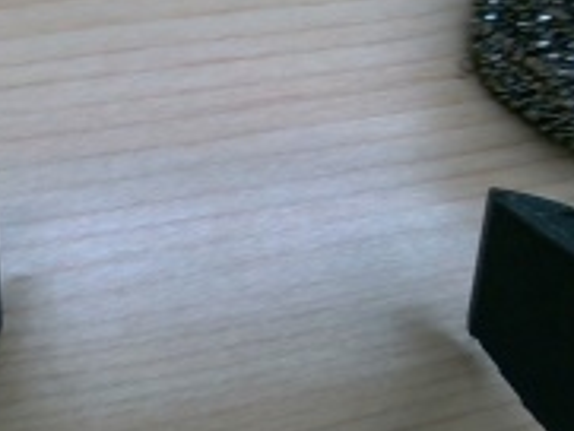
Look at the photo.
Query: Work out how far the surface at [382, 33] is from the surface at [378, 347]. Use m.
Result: 0.063 metres
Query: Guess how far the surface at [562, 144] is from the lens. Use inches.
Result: 5.3 inches
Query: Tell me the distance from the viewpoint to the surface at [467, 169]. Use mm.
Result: 128 millimetres
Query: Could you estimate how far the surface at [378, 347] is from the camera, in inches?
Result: 4.4 inches
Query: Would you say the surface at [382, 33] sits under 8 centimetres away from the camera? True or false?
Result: False
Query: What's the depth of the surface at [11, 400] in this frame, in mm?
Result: 95 millimetres
